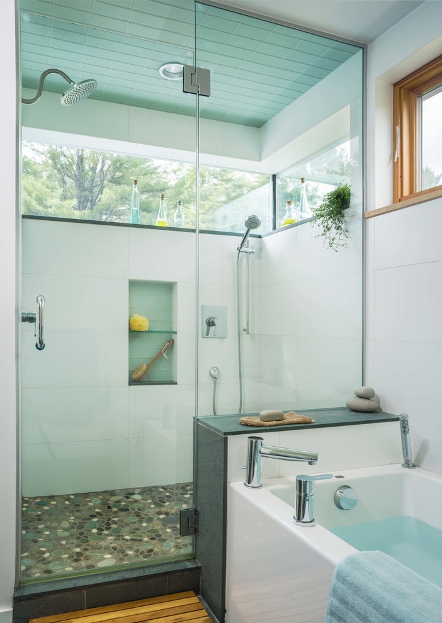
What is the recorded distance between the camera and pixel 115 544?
6.57ft

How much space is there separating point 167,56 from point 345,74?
997 millimetres

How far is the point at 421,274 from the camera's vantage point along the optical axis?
215 centimetres

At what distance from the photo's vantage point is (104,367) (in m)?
2.02

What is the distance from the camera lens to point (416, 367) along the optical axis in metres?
2.19

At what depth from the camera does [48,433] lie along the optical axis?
6.38ft

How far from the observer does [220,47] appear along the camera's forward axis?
2250 mm

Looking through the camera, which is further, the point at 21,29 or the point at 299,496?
the point at 21,29

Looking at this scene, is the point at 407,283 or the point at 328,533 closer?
the point at 328,533

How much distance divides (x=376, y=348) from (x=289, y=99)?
4.41 feet

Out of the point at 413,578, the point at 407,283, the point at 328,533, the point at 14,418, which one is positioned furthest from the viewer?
the point at 407,283

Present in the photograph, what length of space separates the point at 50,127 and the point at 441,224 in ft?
5.62

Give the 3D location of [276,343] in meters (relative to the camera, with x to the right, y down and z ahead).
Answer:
(0.27, 0.15, 2.28)

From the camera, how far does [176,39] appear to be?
2150 millimetres

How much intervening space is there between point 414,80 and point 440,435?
69.1 inches

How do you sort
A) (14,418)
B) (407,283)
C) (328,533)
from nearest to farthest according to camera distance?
(328,533), (14,418), (407,283)

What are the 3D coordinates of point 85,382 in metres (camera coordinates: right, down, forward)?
(-0.57, 0.30, 2.00)

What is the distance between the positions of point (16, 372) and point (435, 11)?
242 centimetres

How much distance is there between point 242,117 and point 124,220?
772mm

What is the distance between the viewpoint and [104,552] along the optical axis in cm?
199

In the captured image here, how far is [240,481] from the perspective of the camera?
1.90 metres

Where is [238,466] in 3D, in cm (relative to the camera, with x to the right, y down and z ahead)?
(7, 63, 191)

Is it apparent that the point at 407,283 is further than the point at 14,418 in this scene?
Yes
